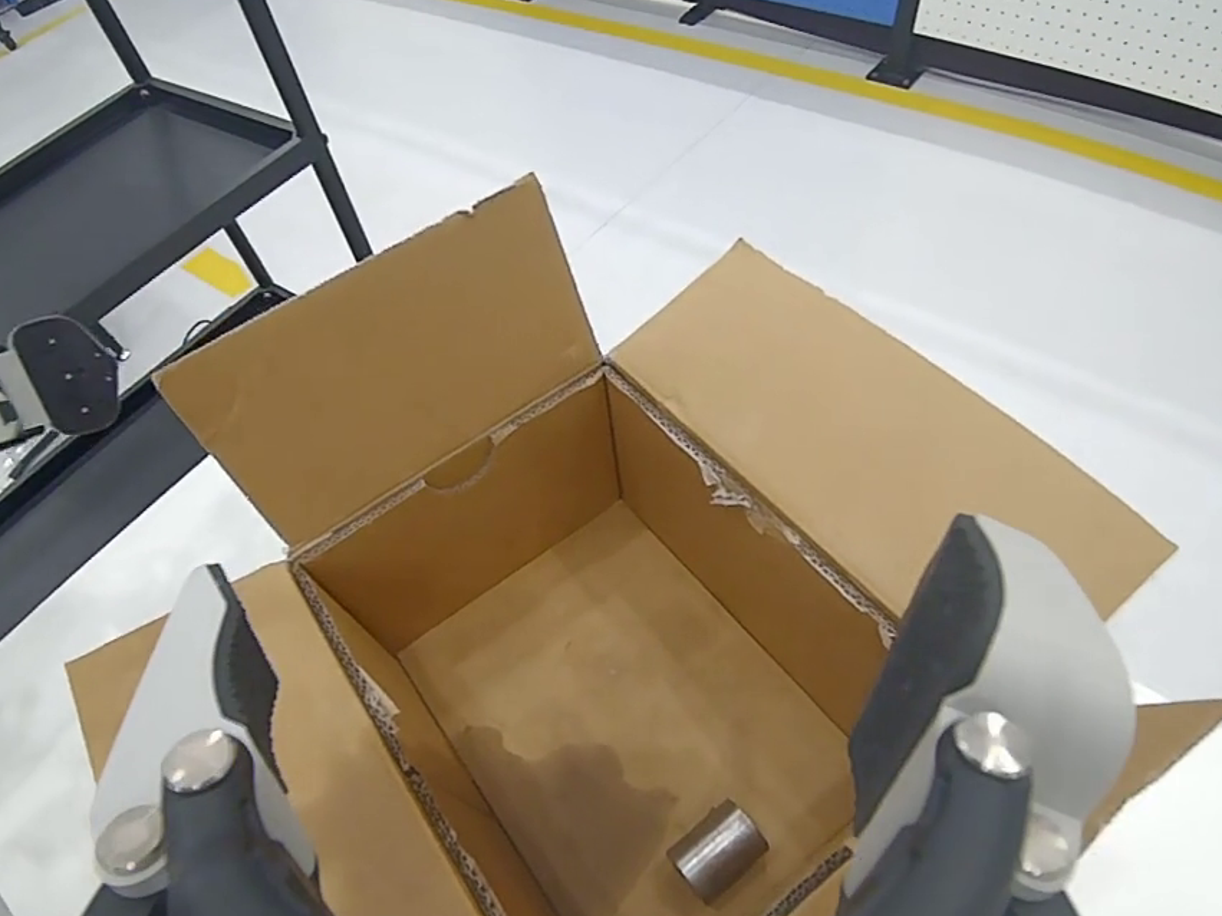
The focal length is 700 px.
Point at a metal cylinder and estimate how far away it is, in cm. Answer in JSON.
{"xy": [717, 853], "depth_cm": 39.8}
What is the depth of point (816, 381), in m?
0.402
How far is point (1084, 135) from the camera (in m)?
1.820
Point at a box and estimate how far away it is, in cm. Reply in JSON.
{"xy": [460, 537], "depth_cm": 47.2}
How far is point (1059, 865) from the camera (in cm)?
8.0
